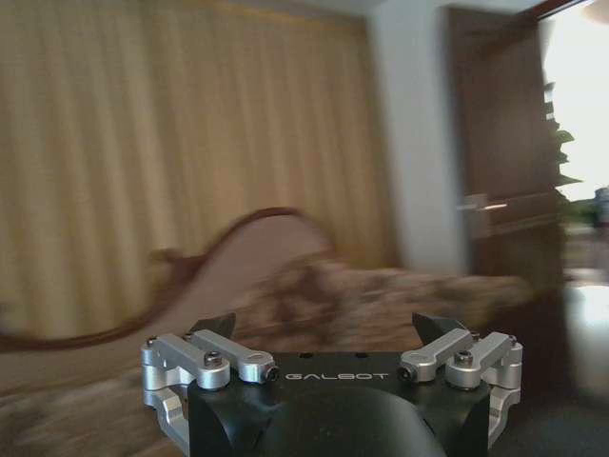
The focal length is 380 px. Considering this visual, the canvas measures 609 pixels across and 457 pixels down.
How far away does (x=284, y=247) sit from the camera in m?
1.574

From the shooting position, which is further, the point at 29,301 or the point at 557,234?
the point at 557,234

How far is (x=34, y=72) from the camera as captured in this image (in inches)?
58.31

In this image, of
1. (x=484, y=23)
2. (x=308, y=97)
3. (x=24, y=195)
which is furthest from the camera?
(x=308, y=97)

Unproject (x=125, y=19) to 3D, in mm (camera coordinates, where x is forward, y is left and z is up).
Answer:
(1655, 806, 954)

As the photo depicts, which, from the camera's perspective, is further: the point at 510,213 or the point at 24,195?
the point at 510,213

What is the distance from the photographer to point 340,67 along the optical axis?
232.2cm

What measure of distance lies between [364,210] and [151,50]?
1.451 metres

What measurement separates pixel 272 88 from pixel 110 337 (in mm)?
1511

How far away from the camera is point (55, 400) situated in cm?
95.2

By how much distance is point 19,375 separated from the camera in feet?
3.459

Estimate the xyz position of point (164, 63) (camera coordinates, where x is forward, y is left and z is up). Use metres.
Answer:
(1.749, 0.666, 0.800)

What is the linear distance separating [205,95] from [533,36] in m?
1.777

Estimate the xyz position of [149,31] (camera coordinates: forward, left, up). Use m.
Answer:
(1.708, 0.717, 0.927)

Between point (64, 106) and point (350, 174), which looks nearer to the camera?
point (64, 106)

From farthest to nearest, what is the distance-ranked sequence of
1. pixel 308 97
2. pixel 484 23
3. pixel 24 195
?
pixel 308 97
pixel 484 23
pixel 24 195

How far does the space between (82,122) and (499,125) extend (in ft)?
6.427

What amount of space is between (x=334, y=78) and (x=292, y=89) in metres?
0.316

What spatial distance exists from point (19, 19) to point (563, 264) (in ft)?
9.369

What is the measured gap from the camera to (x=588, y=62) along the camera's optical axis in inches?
96.66

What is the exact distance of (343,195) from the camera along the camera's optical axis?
7.529 ft

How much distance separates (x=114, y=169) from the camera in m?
1.631

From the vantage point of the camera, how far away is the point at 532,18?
1983mm
